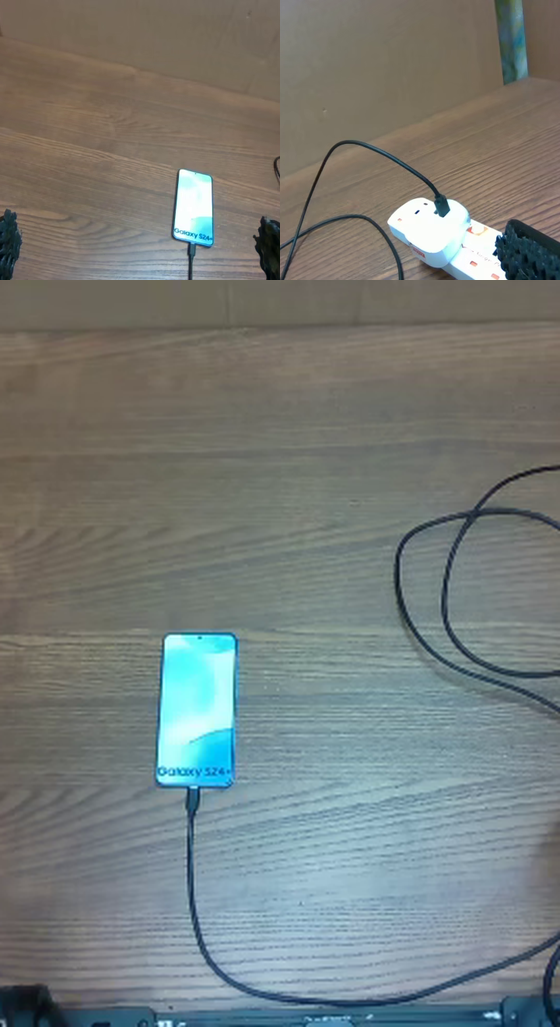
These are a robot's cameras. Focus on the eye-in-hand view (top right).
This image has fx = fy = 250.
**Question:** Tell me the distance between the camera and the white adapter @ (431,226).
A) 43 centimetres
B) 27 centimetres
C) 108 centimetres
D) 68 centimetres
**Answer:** B

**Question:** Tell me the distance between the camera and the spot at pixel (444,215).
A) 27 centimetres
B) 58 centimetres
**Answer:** A

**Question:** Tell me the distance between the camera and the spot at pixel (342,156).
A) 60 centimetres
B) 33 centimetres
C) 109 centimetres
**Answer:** A

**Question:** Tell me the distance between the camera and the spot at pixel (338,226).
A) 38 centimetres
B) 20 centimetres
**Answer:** A

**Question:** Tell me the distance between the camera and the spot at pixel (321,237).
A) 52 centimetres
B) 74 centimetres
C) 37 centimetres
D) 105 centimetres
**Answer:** C

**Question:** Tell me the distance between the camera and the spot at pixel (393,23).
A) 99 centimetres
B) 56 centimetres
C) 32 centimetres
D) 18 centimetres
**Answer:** B

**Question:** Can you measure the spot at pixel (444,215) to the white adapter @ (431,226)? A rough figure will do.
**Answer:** 2 centimetres

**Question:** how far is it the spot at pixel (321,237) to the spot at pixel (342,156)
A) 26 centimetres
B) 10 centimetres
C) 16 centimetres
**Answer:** A

